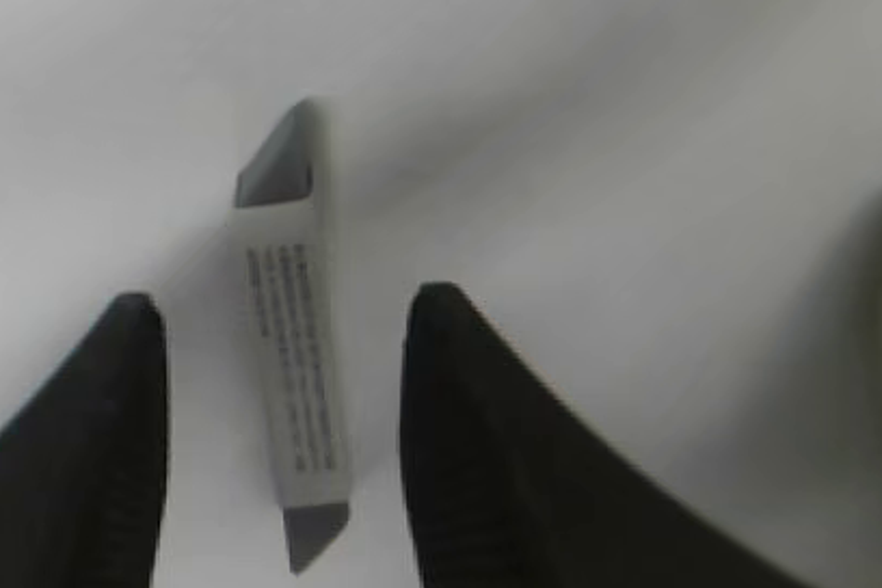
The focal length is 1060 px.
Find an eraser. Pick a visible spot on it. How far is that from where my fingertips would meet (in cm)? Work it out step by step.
Where the fingertips would meet: pixel (290, 377), depth ≈ 12.1 cm
Eraser: pixel (292, 366), depth ≈ 13.5 cm
Ahead = object depth - fingertip depth = 13.5 - 12.1 = 1.4 cm
Right of the fingertips ≈ 0.0 cm
Down from the fingertips ≈ 0.1 cm
Distance = √(ahead² + right² + down²) = √(1.4² + 0.0² + 0.1²) = 1.4 cm
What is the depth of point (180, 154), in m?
0.137
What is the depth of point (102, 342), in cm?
10.4
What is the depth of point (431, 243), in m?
0.141
